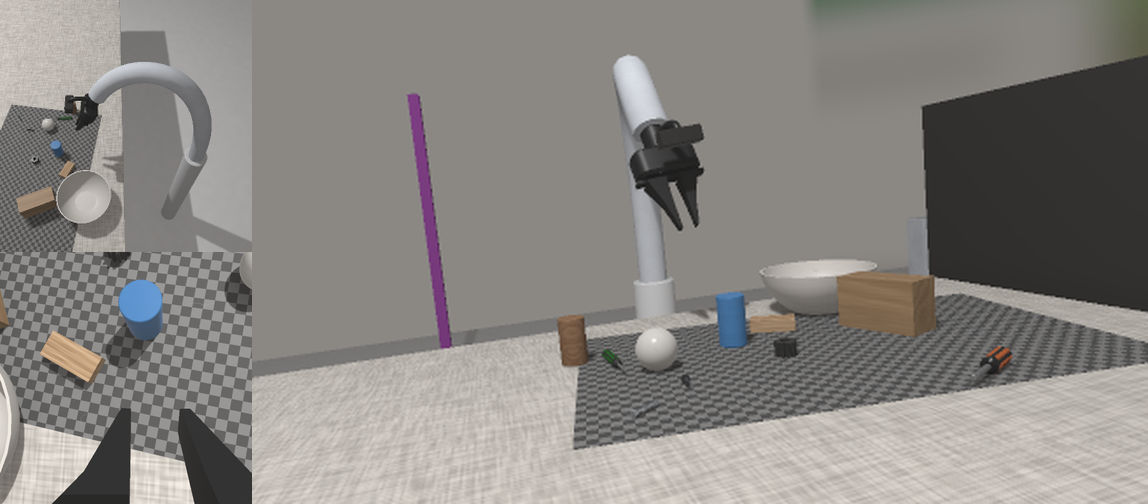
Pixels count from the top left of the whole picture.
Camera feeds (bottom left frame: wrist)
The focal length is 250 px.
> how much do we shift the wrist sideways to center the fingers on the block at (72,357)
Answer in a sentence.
Compared with the fingertips, the block at (72,357) sits off to the side by 7.6 cm to the left.
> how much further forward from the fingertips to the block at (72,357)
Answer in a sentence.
Counting only the direction the gripper points, the block at (72,357) is ahead of the jaw tips by 15.8 cm.
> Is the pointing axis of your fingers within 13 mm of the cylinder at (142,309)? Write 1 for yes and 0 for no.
0
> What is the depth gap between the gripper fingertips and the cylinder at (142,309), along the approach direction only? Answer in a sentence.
Looking down the gripper's axis, the fingertips are behind the cylinder at (142,309) by 12.1 cm.
